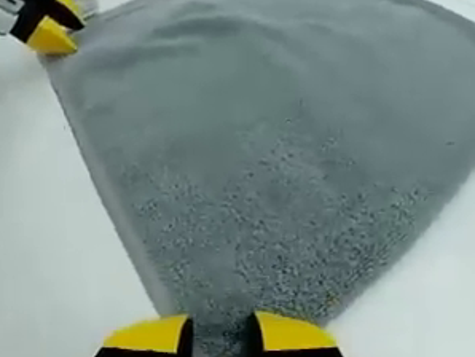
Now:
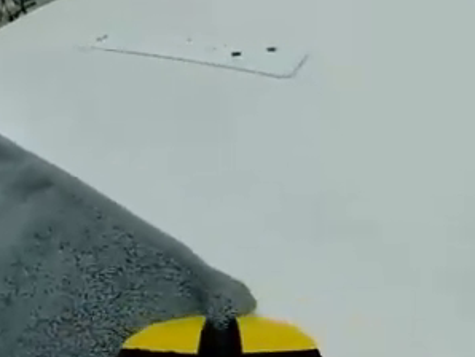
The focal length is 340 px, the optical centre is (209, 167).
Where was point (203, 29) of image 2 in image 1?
out of view
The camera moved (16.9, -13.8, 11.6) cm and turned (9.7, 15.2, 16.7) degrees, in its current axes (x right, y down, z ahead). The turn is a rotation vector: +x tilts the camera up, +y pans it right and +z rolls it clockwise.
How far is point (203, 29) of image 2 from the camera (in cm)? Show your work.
Same point in image 1: out of view, so can't triangulate
Depth ≈ 36.3 cm
